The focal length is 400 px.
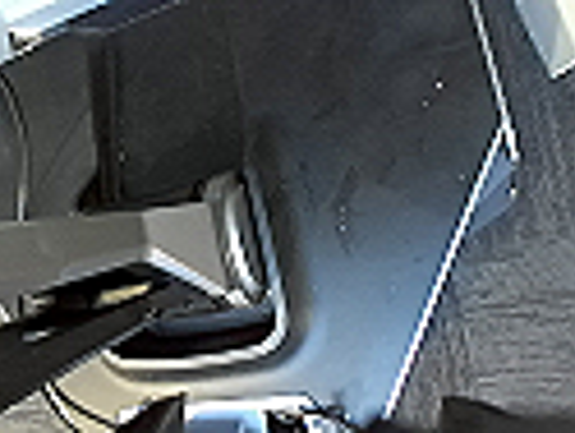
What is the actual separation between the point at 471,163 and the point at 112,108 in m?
0.423

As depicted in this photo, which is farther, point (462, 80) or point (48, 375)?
point (462, 80)

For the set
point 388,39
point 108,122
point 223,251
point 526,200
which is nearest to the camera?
point 223,251

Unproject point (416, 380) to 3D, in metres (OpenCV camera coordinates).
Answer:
(0.210, 0.268, 0.677)

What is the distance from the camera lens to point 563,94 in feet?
2.047

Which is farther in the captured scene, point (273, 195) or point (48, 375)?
point (273, 195)

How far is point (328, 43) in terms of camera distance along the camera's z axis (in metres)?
0.418

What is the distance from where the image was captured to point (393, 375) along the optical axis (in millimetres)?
385

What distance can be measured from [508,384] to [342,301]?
1.390 feet

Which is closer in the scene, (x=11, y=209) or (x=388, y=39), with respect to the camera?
(x=388, y=39)

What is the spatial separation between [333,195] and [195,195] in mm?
138

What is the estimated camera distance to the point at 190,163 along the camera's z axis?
470 millimetres

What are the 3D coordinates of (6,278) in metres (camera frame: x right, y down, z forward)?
(-0.114, 0.025, 0.153)

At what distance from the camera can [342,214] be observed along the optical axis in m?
0.403

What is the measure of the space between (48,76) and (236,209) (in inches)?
13.86

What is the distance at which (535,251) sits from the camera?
2.097ft

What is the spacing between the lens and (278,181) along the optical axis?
0.418 meters

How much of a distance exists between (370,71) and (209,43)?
0.209 m

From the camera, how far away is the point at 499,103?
38.0 centimetres

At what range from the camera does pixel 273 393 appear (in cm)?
40.6

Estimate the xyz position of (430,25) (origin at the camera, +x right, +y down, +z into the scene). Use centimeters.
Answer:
(13.4, -18.2, 39.6)

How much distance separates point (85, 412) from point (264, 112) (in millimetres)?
398

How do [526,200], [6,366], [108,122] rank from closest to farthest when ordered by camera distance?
1. [6,366]
2. [108,122]
3. [526,200]
